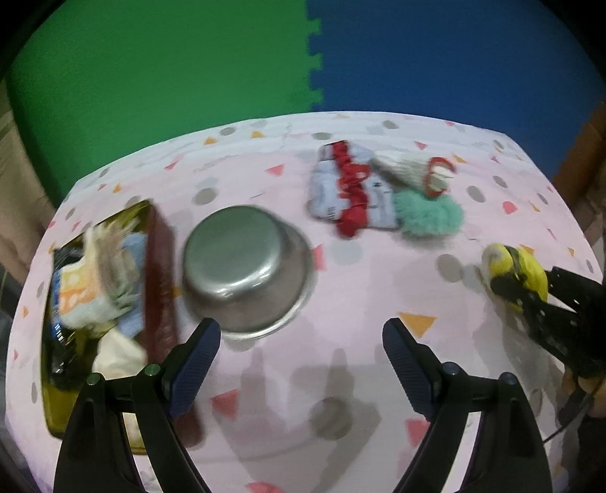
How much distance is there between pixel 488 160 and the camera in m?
0.315

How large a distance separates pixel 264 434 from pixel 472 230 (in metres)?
0.297

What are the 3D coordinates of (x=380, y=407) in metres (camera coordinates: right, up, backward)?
(0.058, -0.110, -0.140)

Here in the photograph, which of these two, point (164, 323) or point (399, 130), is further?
point (399, 130)

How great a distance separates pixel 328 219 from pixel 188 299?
0.158 meters

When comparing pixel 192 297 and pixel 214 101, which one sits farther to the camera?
pixel 214 101

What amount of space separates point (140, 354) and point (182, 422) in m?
0.060

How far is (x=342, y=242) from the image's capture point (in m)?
0.222

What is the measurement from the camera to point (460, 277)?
0.634 feet

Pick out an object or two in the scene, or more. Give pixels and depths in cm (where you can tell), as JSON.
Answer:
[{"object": "upturned steel bowl", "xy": [246, 266], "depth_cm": 16.6}, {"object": "red scrunchie", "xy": [352, 190], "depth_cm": 22.7}, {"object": "red ring", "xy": [436, 175]}, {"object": "dark red wall", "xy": [159, 273], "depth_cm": 18.1}]

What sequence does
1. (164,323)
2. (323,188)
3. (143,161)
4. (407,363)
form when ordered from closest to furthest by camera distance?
(407,363) → (164,323) → (323,188) → (143,161)

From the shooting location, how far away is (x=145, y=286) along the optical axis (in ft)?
0.490

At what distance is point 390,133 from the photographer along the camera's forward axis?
33.9cm

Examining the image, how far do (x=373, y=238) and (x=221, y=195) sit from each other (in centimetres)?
18.5

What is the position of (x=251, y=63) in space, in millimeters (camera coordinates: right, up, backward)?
(-91, 346, -302)

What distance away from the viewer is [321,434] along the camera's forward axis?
13.1 cm

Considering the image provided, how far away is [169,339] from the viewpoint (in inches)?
6.21

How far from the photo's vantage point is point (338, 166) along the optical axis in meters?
0.246
